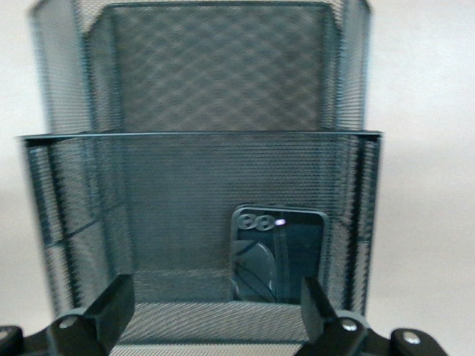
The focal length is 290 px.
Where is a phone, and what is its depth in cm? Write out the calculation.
Position in the image: (277, 241)
Endpoints: (231, 251), (321, 256)
Span in the image = √((321 − 231)² + (256 − 251)²) = 90 px
True span ≈ 7.3 cm
Depth = focal length × true span ÷ span in the image = 290 × 7.3 ÷ 90 = 23.5 cm
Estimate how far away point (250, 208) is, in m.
0.22
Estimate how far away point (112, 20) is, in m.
0.31
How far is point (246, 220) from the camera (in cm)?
22.7
